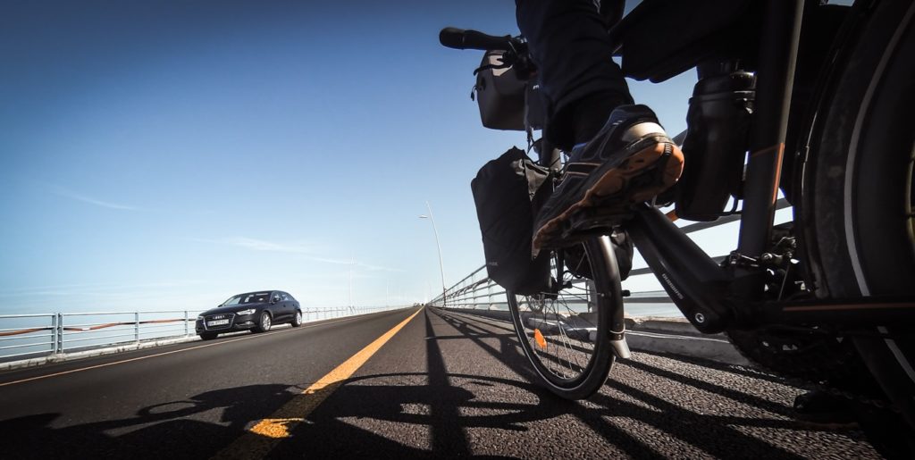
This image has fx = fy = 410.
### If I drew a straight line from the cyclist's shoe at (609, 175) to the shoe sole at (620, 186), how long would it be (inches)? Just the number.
1.1

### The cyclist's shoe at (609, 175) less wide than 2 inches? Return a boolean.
false

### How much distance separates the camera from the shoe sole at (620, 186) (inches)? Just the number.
21.6

